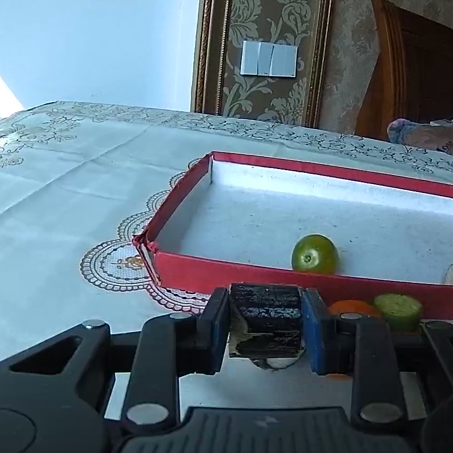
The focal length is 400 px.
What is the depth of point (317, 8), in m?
1.041
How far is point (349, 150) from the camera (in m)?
0.615
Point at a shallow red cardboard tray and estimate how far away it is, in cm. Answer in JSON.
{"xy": [376, 286], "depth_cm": 23.2}
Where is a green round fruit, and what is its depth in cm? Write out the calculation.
Location: (313, 253)
Endpoints: (292, 250), (338, 257)
Apparent size = √((338 - 292)² + (257 - 250)²) = 47 px
Physical size ≈ 3.2 cm
Depth = focal length × physical size / apparent size = 400 × 3.2 / 47 = 27.2 cm
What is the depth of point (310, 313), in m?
0.123
